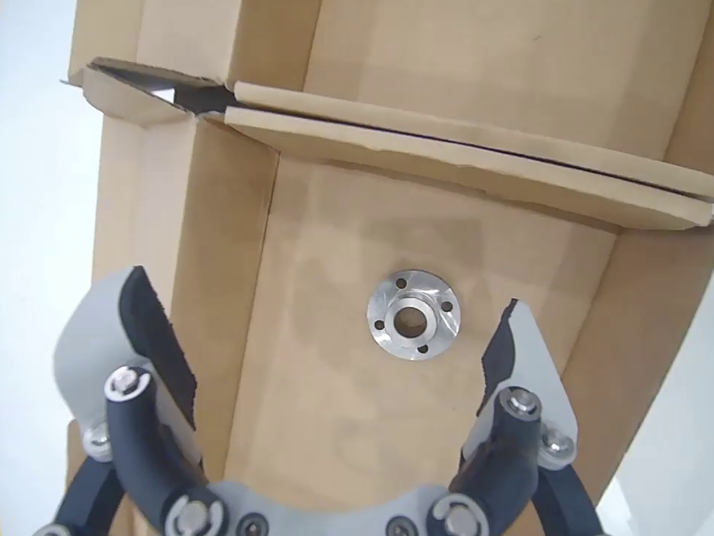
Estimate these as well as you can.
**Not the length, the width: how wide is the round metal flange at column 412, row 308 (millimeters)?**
55 mm

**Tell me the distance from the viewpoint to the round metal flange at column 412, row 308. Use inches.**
8.3 in

